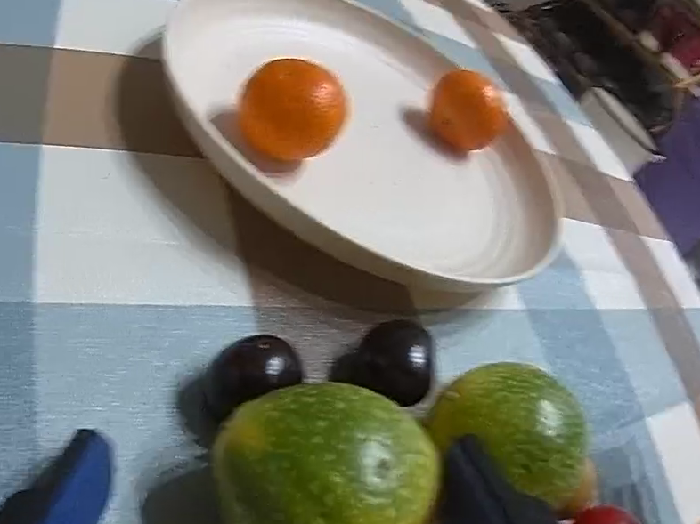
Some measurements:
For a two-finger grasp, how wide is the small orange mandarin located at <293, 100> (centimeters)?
roughly 3.7 centimeters
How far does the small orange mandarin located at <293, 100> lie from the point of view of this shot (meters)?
0.181 meters from the camera.
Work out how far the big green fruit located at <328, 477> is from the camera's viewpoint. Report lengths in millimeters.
95 millimeters from the camera.
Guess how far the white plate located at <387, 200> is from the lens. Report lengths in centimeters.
The white plate located at <387, 200> sits about 22.1 centimeters away.
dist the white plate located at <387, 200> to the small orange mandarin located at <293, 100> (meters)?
Around 0.063 meters, point to point.
